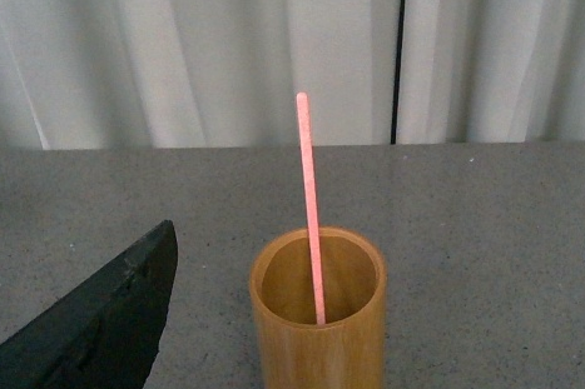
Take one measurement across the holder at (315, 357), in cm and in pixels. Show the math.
True size ≈ 7.2 cm
Edge pixels: (256, 322), (385, 322)
Apparent size = 385 − 256 = 129 px
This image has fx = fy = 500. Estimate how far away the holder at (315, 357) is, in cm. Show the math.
Distance = focal length × true size ÷ apparent size = 500 × 7.2 ÷ 129 = 27.9 cm
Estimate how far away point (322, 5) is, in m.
0.557
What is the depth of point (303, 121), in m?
0.312
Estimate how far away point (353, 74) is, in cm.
59.9
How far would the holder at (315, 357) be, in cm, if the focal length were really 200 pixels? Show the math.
Distance = focal length × true size ÷ apparent size = 200 × 7.2 ÷ 129 = 11.2 cm
